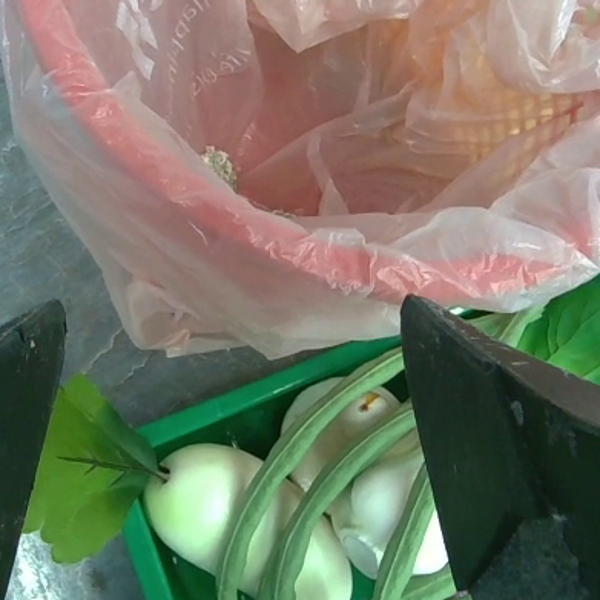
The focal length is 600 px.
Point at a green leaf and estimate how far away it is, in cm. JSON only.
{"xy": [82, 504], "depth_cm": 24.2}
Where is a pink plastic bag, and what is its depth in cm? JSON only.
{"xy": [436, 66], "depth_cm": 29.1}
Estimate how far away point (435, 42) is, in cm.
29.2
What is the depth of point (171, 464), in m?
0.284
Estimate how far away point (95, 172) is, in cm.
16.7
